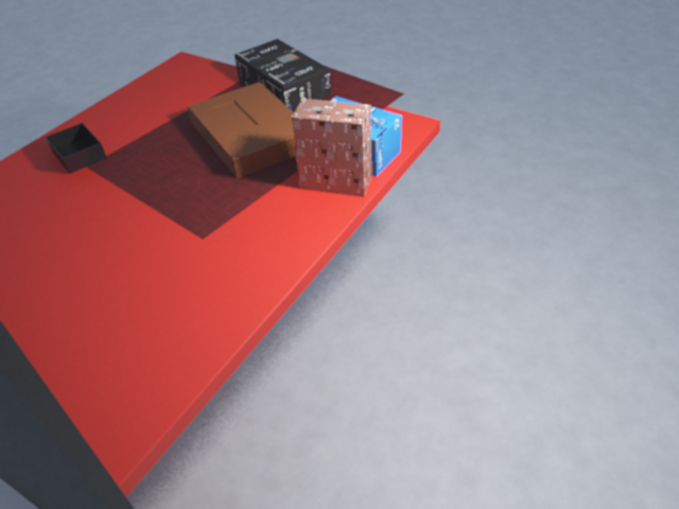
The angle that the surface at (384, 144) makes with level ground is 90°.
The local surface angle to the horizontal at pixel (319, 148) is 90°.
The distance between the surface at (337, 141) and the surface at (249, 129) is 0.23 meters.
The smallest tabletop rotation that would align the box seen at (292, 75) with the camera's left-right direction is 52°.
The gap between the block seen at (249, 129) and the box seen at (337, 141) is 0.05 meters.
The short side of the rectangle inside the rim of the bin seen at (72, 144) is 0.07 meters.
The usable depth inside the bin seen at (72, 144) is 0.03 meters.
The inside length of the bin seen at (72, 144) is 0.09 meters.
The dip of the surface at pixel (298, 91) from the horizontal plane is 90°.
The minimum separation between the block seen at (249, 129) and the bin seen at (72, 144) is 0.17 meters.
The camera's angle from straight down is 46°.
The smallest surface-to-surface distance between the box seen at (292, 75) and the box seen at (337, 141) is 0.19 meters.
